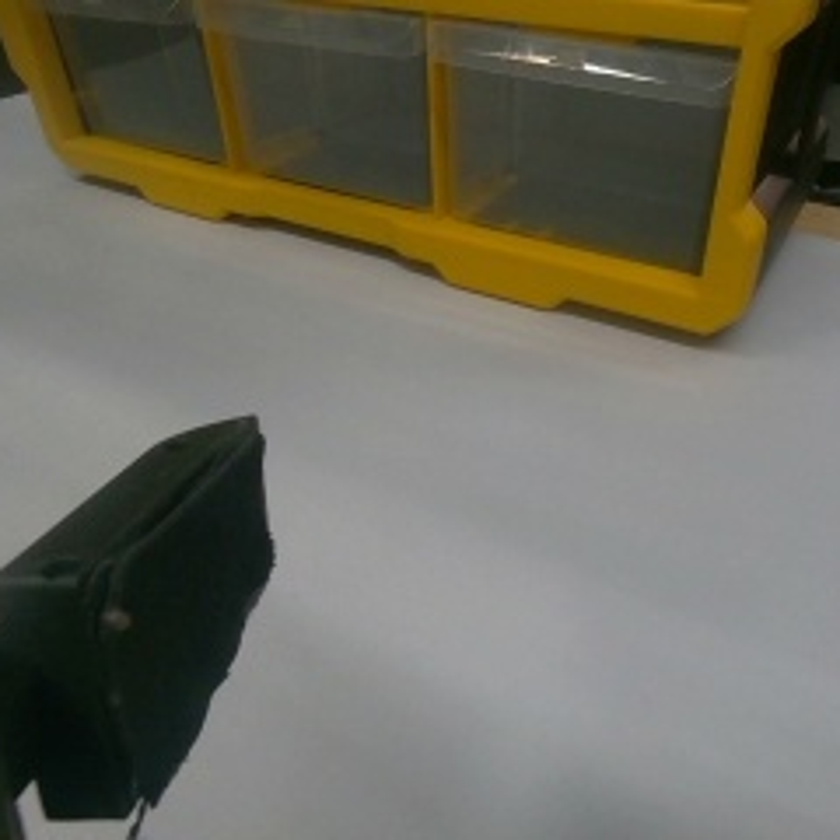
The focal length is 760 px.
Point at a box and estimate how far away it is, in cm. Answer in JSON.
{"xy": [327, 61], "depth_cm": 31.9}
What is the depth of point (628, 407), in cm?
26.8
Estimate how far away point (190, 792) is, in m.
0.161
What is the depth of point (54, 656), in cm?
6.1
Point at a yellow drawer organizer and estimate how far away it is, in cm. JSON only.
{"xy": [568, 148], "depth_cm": 28.9}
